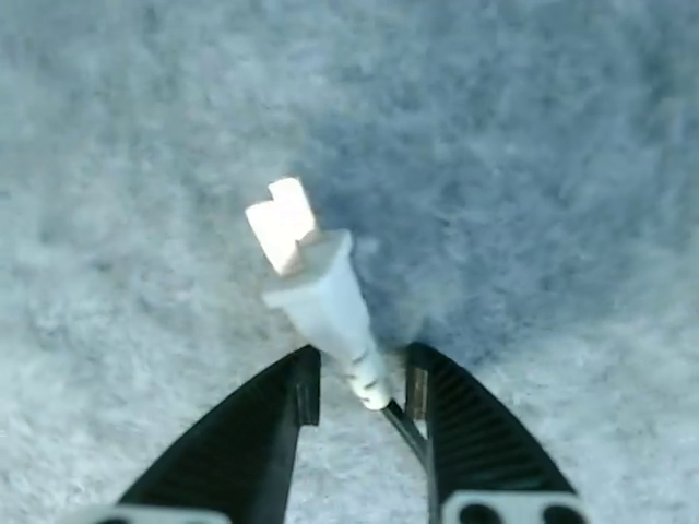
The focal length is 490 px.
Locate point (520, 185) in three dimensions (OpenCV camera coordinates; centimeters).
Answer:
(3.9, -1.6, 11.2)

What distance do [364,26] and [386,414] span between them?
0.315 feet

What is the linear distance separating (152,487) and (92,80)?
0.08m

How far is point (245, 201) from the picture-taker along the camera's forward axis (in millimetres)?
110

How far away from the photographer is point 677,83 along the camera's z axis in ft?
0.34

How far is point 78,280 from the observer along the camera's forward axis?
0.12 m

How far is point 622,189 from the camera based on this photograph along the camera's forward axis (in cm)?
11.4

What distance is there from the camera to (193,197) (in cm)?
10.9

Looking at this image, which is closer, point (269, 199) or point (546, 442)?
point (269, 199)

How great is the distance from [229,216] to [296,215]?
0.049 feet

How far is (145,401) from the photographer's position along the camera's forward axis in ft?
0.45

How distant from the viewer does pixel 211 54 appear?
0.313 ft

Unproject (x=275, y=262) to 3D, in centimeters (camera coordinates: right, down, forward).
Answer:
(-1.6, 0.1, 11.6)

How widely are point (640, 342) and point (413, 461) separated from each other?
0.238 ft

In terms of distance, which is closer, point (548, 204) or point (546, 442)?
point (548, 204)

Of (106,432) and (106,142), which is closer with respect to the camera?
(106,142)

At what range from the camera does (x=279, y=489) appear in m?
0.10

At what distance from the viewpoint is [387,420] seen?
0.471 feet

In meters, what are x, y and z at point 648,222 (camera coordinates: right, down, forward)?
(0.071, -0.008, 0.118)

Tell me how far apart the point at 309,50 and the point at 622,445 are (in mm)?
145

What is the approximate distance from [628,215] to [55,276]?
135mm
